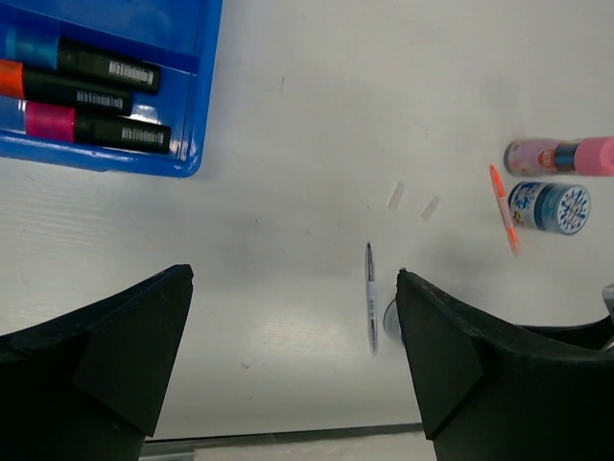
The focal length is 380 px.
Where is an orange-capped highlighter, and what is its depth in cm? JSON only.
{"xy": [22, 82], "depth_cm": 27.5}
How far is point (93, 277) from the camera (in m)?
0.338
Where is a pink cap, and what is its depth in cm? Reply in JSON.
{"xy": [593, 160], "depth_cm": 39.2}
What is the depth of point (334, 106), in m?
0.394
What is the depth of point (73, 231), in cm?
32.6
